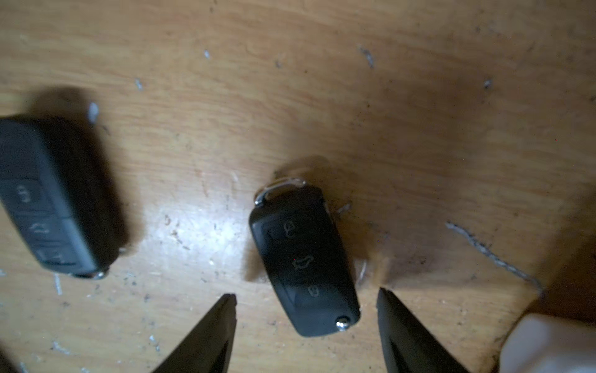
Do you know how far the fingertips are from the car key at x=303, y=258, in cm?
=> roughly 2.7 cm
